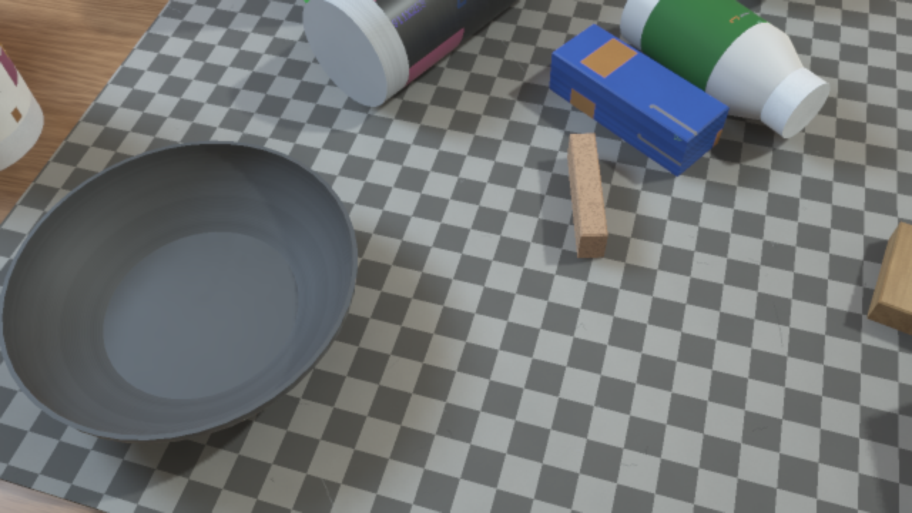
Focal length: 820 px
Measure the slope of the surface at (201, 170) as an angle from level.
53°.

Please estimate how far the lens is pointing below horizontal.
55°.

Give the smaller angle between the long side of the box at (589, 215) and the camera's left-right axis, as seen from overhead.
90°.

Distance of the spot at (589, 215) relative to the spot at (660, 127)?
2.3 inches.

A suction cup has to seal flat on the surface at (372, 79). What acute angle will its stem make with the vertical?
90°.

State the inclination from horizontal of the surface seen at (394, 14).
40°.

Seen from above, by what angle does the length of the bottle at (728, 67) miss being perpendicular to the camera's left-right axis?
34°.

